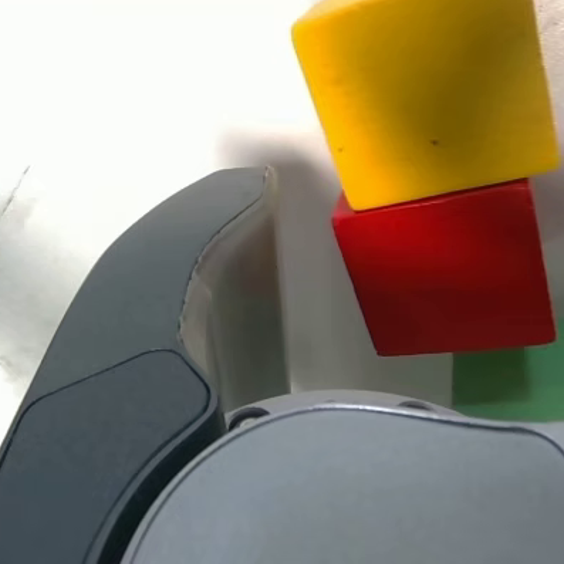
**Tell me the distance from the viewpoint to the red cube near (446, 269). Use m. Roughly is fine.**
0.12 meters

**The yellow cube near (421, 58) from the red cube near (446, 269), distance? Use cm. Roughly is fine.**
4 centimeters

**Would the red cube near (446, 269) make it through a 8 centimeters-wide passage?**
yes

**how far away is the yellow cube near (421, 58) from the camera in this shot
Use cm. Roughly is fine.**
10 centimeters

